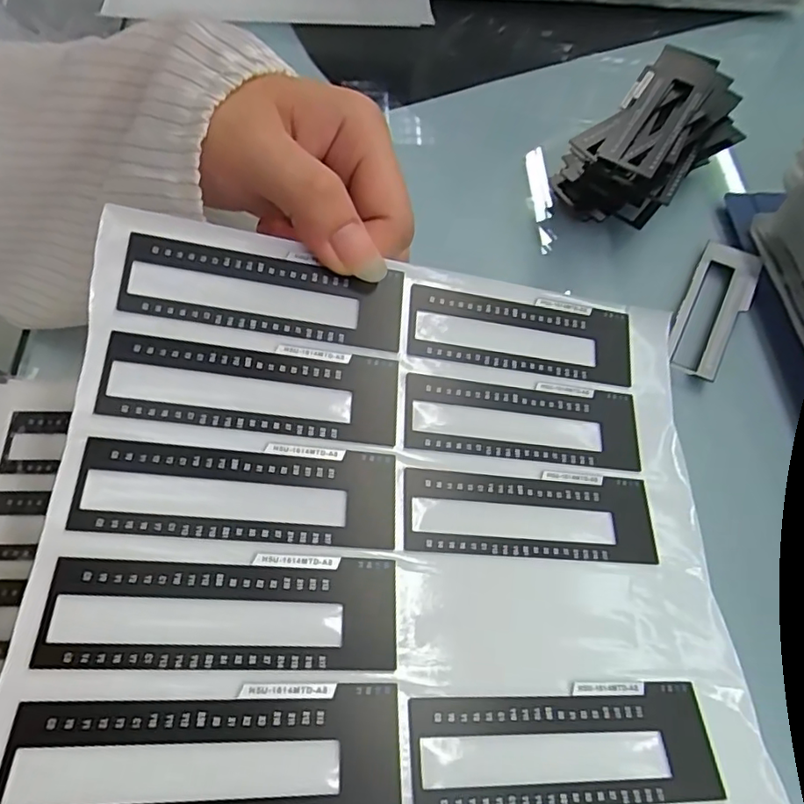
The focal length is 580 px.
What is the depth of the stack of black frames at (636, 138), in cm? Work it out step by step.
Endpoints: (567, 211), (718, 61)
Physical size ≈ 10.8 cm
Size in the image = √((718 − 567)² + (211 − 61)²) = 213 px
Distance = focal length × physical size ÷ size in the image = 580 × 10.8 ÷ 213 = 29.4 cm
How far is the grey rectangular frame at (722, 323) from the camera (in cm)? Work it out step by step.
Endpoints: (739, 249), (685, 373)
Physical size ≈ 6.6 cm
Size in the image = √((739 − 685)² + (373 − 249)²) = 135 px
Distance = focal length × physical size ÷ size in the image = 580 × 6.6 ÷ 135 = 28.4 cm
